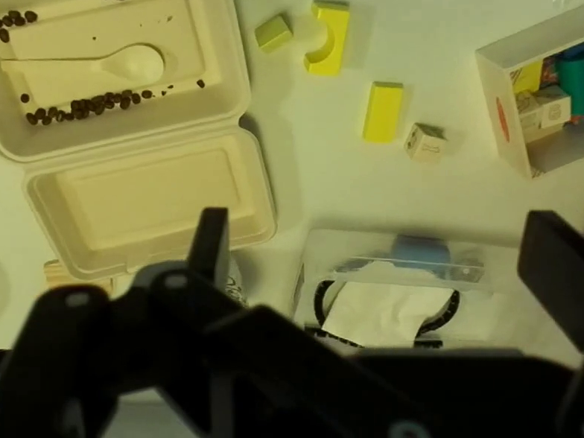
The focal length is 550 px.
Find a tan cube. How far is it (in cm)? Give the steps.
Pixel: (427, 137)
Edge pixels: (407, 139), (445, 148)
Apparent span = √((445 − 407)² + (148 − 139)²) = 39 px
Physical span ≈ 3.9 cm
Distance from the camera = focal length × physical span ÷ apparent span = 550 × 3.9 ÷ 39 = 55.0 cm
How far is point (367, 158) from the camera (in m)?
0.593
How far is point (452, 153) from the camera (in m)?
0.601
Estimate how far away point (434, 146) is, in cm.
55.9
